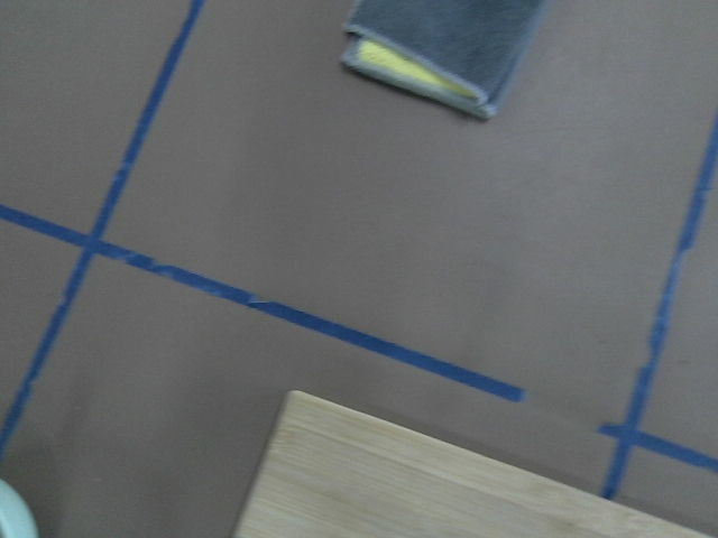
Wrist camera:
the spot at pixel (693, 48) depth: 38 centimetres.
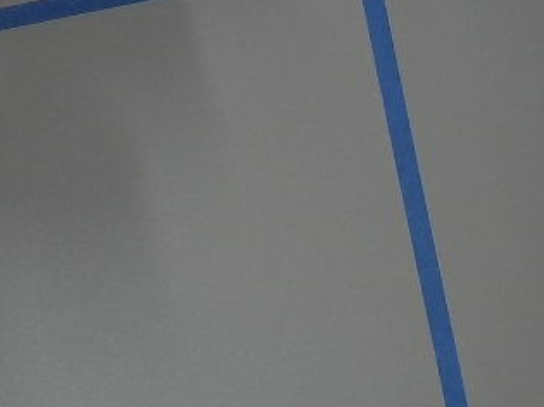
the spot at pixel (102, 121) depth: 38 centimetres.
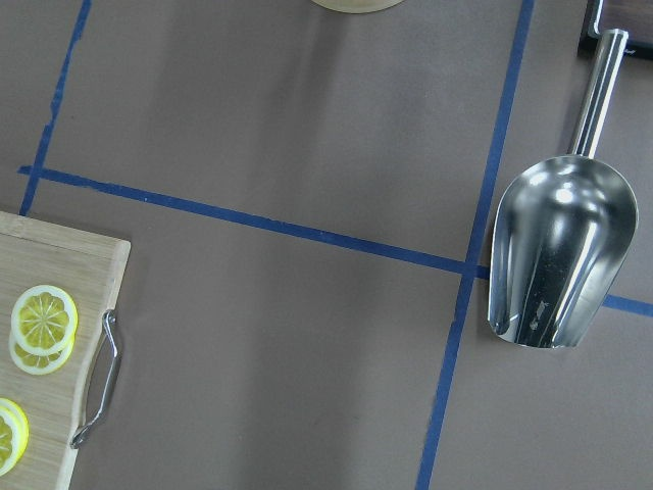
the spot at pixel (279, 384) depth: 39 centimetres.
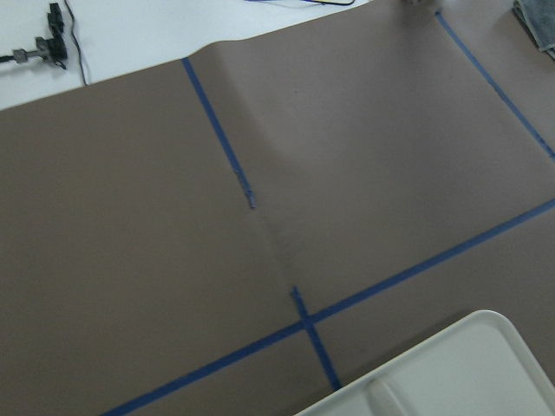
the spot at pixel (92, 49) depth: 58 centimetres.
